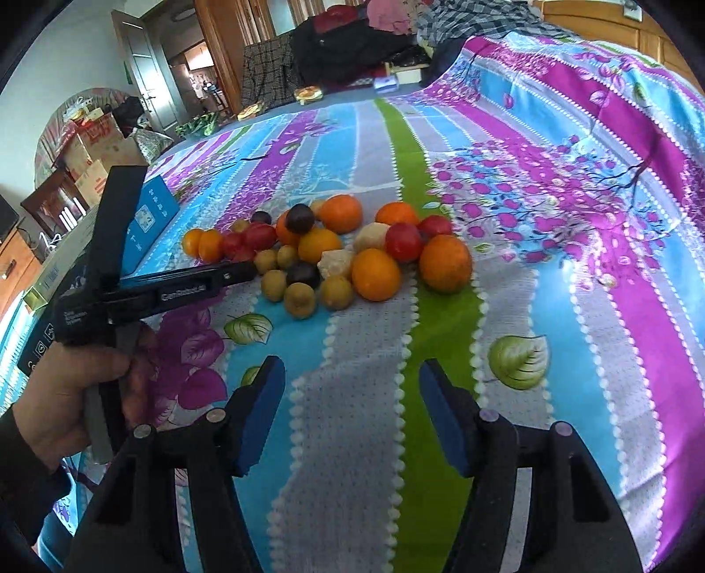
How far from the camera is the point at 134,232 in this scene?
0.982 ft

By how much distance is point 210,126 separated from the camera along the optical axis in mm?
847

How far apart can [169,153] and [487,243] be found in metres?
1.29

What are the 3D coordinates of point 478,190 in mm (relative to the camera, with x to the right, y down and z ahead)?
(141, -115, 263)

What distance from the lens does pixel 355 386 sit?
0.15 m

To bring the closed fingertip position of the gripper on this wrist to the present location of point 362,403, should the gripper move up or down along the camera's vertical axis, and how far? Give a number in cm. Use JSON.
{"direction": "down", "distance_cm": 2.5}

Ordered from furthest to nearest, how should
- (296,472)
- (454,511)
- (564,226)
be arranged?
(564,226)
(296,472)
(454,511)

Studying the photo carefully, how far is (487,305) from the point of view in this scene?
14.8 centimetres

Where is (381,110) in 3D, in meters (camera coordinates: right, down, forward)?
(0.073, -0.456, 0.562)

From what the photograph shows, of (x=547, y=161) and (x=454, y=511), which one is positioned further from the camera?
(x=547, y=161)

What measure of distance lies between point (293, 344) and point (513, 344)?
14.8cm

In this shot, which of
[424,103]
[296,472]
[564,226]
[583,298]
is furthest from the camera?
[424,103]

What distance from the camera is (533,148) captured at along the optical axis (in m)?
0.33

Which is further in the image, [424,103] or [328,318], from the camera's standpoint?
[424,103]

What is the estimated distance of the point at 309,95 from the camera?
78.6 cm

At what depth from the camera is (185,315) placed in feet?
0.72

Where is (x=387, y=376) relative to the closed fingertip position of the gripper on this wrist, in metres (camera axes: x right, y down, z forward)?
(0.020, 0.012, 0.021)

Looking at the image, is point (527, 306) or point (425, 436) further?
point (527, 306)

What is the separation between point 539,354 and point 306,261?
191 mm

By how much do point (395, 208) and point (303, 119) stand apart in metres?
0.62

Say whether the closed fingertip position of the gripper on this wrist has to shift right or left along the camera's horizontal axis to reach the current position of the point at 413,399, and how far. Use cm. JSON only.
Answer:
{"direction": "right", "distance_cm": 3.3}

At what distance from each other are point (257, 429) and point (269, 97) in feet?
6.44

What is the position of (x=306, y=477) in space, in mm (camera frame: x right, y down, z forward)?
(-24, 97, 117)

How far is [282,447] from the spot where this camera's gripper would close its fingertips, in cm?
6.3

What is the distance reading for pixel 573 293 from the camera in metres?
0.16

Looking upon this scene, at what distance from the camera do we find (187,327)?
208 millimetres

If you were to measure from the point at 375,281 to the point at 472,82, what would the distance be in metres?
0.74
